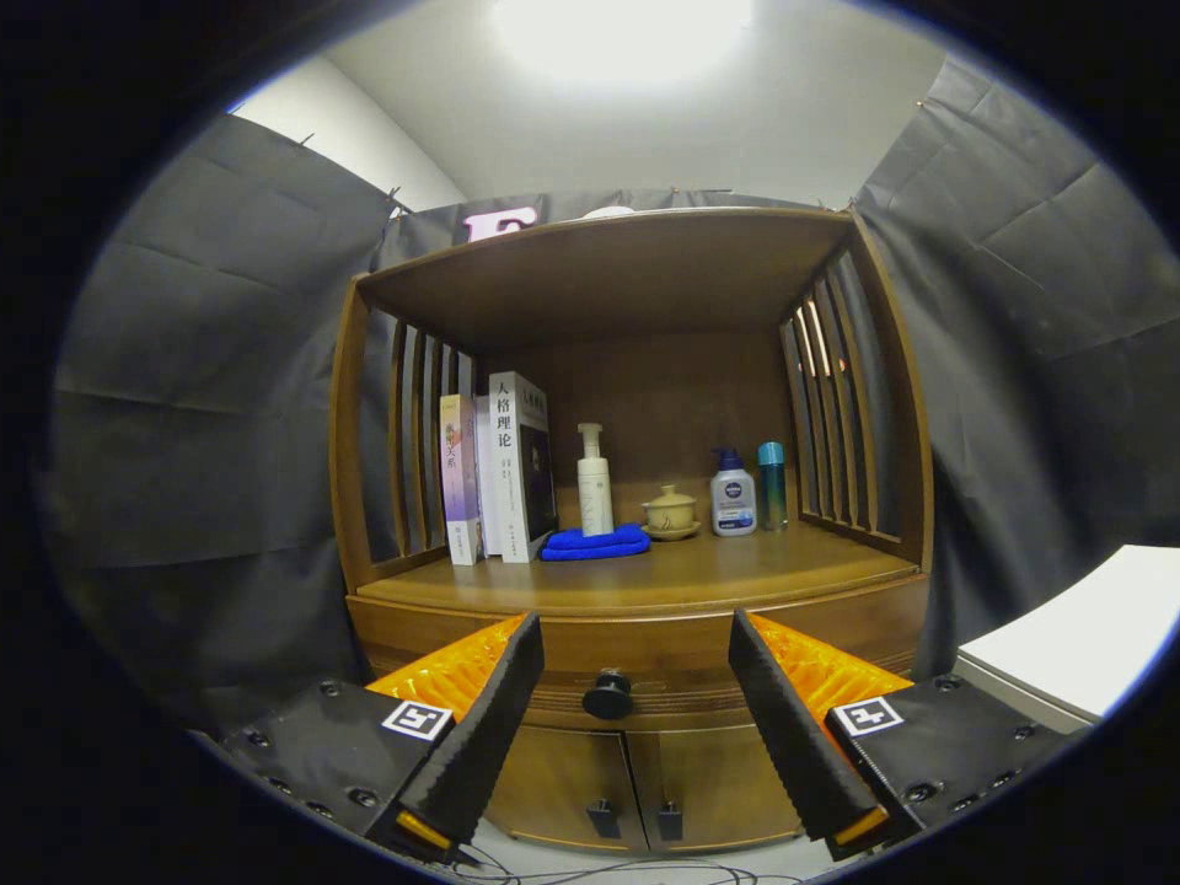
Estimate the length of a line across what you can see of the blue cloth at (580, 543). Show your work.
Physical size ≈ 12.4 cm
Opposite edges: (544, 547), (648, 538)
Size in the image = √((648 − 544)² + (547 − 538)²) = 104 px
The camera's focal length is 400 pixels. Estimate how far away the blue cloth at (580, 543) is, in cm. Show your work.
Distance = focal length × physical size / size in the image = 400 × 12.4 / 104 = 47.7 cm
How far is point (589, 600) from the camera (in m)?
0.306
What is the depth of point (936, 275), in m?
0.888
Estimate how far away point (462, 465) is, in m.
0.449
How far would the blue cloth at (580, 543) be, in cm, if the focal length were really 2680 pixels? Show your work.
Distance = focal length × physical size / size in the image = 2680 × 12.4 / 104 = 319.5 cm
